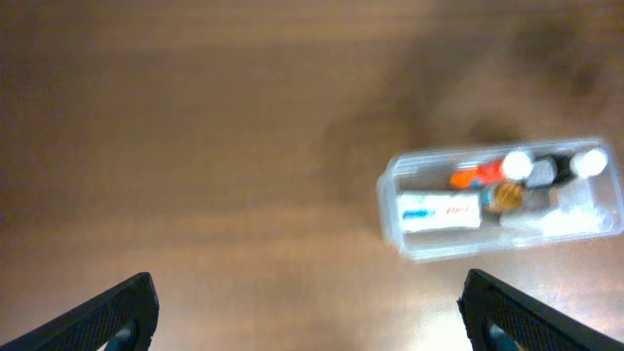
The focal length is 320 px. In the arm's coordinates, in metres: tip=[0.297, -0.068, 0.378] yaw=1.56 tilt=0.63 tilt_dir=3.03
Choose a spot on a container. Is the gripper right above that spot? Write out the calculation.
Container: at (572, 211)
Spot straight below the gripper: (292, 241)
Gap right in the picture ≈ 0.353 m
Gap up in the picture ≈ 0.044 m
Picture right, in the arm's axes = (cos(yaw), sin(yaw)) = (cos(1.56), sin(1.56)) = (0.011, 1.000)
Picture up, in the arm's axes = (-sin(yaw), cos(yaw)) = (-1.000, 0.011)
Move = gap right × picture right + gap up × picture up = 0.353 × (0.011, 1.000) + 0.044 × (-1.000, 0.011) = (-0.040, 0.353) m
New position = tip + move = (0.297, -0.068) + (-0.040, 0.353) = (0.257, 0.285) m
Distance to move = √((-0.040)² + 0.353²) = 0.355 m
Lined up (within 0.02 m)? 0.355 ≥ 0.02, so no
